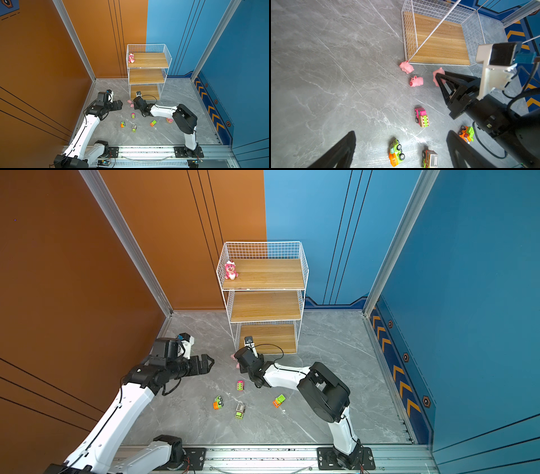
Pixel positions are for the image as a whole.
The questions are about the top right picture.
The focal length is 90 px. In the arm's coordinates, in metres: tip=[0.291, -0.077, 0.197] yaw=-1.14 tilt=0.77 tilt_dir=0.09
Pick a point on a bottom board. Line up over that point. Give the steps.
Bottom board: at (438, 43)
Where the gripper would land: (380, 118)
Error right in the picture ≈ 0.210 m
Error up in the picture ≈ 0.257 m
Picture right, in the arm's axes = (cos(yaw), sin(yaw)) = (cos(-1.14), sin(-1.14)) = (0.418, -0.909)
Picture up, in the arm's axes = (-sin(yaw), cos(yaw)) = (0.909, 0.418)
Move = error right · picture right + error up · picture up = 0.210 · (0.418, -0.909) + 0.257 · (0.909, 0.418) = (0.321, -0.083) m
New position = tip + move = (0.291, -0.077) + (0.321, -0.083) = (0.612, -0.160) m
Length of the move = √(0.321² + (-0.083)²) = 0.332 m
Already lined up (within 0.02 m)? 0.332 ≥ 0.02, so no
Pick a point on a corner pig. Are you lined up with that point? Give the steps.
Corner pig: at (406, 67)
Where the gripper would land: (380, 118)
Error right in the picture ≈ 0.069 m
Error up in the picture ≈ 0.139 m
Picture right, in the arm's axes = (cos(yaw), sin(yaw)) = (cos(-1.14), sin(-1.14)) = (0.418, -0.909)
Picture up, in the arm's axes = (-sin(yaw), cos(yaw)) = (0.909, 0.418)
Move = error right · picture right + error up · picture up = 0.069 · (0.418, -0.909) + 0.139 · (0.909, 0.418) = (0.155, -0.005) m
New position = tip + move = (0.291, -0.077) + (0.155, -0.005) = (0.446, -0.082) m
Length of the move = √(0.155² + (-0.005)²) = 0.155 m
Lined up (within 0.02 m)? 0.155 ≥ 0.02, so no
